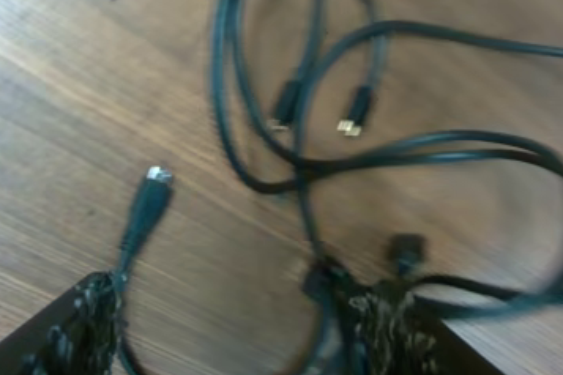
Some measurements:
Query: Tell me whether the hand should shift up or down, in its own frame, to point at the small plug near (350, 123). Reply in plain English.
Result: For pointing at the small plug near (350, 123), the required vertical shift in the gripper frame is down.
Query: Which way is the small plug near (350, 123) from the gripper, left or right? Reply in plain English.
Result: To reach the small plug near (350, 123), the hand has to go right.
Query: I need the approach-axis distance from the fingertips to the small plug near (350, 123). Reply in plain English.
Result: In the pointing direction, the distance still to close between the jaws and the small plug near (350, 123) is 189 millimeters.
